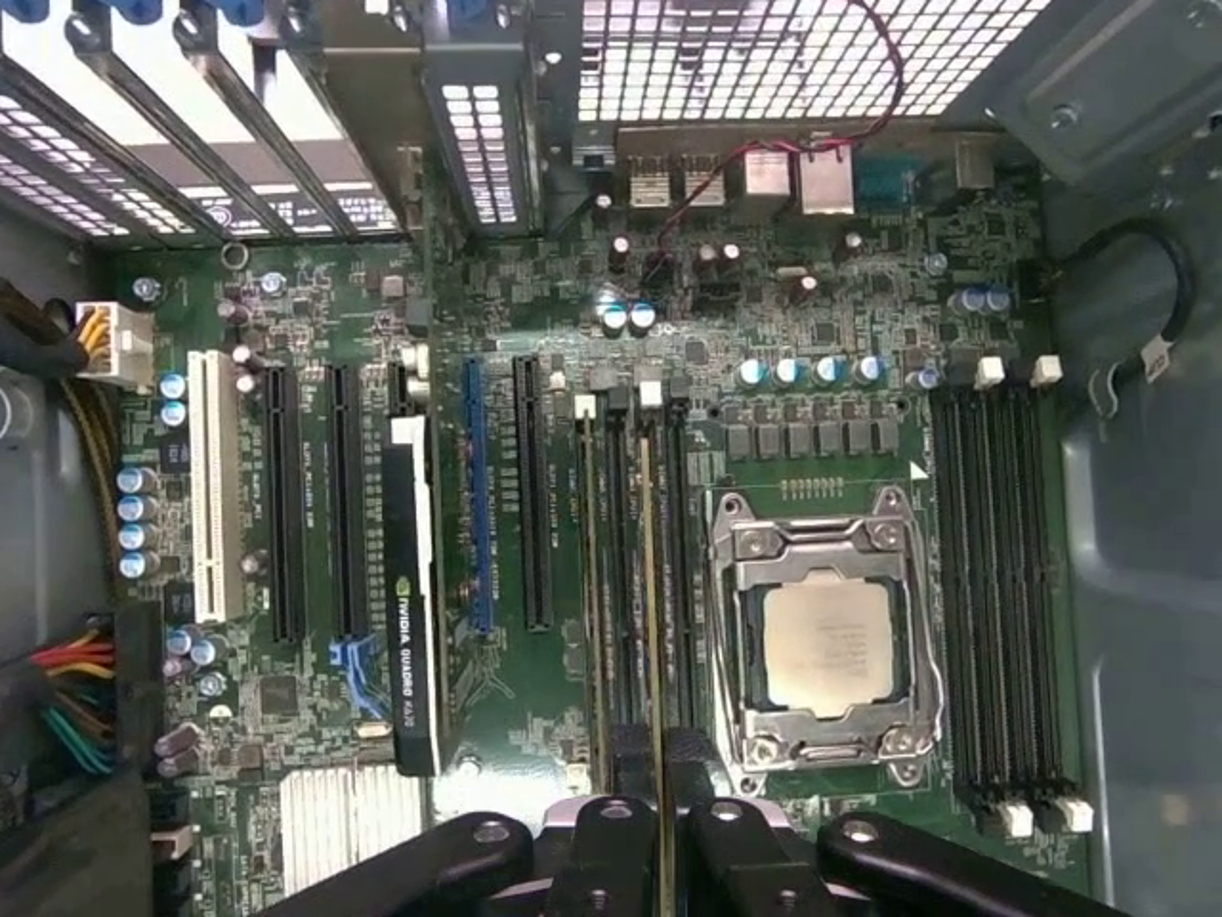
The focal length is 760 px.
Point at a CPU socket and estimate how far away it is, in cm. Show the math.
Pixel: (825, 652)
Edge pixels: (823, 518), (829, 764)
Size in pixels = √((829 - 823)² + (764 - 518)²) = 246 px
Real size ≈ 8.3 cm
Depth = focal length × real size / size in pixels = 760 × 8.3 / 246 = 25.6 cm
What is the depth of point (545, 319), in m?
0.259
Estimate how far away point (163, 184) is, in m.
0.206
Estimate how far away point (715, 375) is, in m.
0.261
